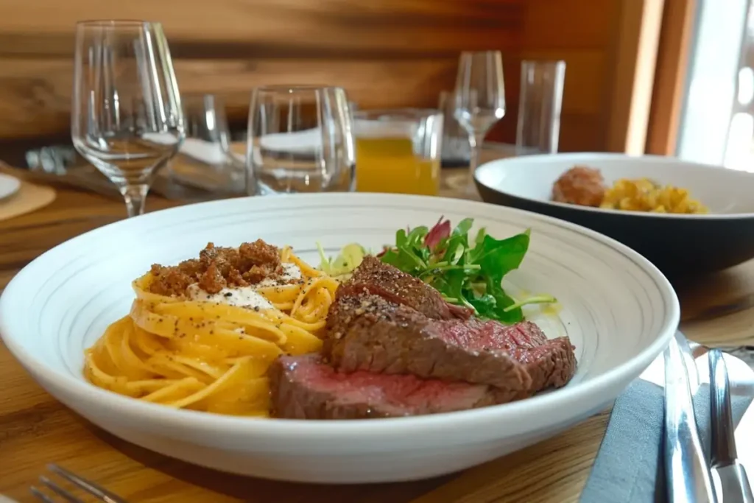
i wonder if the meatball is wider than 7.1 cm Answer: Nope.
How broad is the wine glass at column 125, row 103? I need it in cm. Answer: 7.3
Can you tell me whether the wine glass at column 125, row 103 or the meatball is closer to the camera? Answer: wine glass
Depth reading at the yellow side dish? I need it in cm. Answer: 69.1
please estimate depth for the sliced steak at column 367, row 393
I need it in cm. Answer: 41.6
